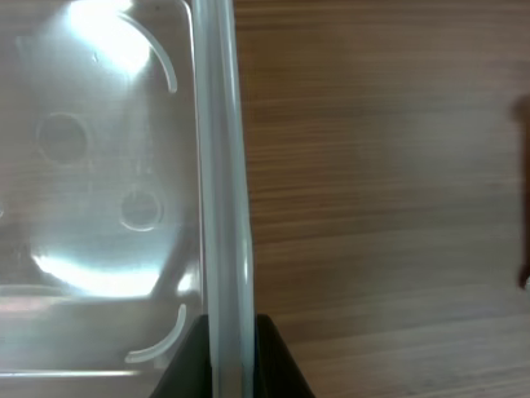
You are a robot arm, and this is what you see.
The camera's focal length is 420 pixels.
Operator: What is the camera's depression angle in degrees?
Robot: 73
